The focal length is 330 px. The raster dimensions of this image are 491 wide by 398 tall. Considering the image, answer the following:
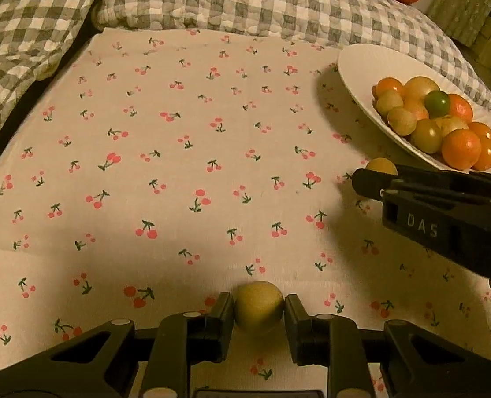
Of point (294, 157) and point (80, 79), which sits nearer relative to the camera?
point (294, 157)

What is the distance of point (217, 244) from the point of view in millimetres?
204

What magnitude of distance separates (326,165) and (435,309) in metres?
0.143

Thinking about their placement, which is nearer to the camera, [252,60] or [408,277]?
[408,277]

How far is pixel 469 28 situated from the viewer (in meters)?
1.675

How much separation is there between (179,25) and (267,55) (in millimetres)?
119

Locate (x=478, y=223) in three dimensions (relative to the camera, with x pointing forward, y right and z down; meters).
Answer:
(0.106, 0.092, 0.008)

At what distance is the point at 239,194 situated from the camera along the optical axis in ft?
0.755

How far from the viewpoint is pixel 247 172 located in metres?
0.244

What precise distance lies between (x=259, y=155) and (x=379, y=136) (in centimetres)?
12.9

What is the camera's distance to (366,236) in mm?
227

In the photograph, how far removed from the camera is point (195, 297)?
181 mm

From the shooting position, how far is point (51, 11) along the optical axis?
0.266 meters

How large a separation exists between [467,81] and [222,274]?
48.6cm

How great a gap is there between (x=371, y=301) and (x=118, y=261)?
162 millimetres

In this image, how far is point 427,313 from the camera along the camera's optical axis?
0.196 metres

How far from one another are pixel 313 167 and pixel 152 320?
6.57 inches

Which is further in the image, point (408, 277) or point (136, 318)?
point (408, 277)

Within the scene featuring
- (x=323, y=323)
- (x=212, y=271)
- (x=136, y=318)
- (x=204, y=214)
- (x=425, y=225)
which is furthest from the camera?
(x=204, y=214)

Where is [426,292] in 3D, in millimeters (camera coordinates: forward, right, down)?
(206, 131, 66)

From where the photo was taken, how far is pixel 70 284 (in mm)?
170

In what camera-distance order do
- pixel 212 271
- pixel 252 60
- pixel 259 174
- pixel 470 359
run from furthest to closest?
pixel 252 60 > pixel 259 174 > pixel 212 271 > pixel 470 359

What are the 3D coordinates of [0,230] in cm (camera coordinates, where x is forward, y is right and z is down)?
(18.0, -17.0, 1.8)
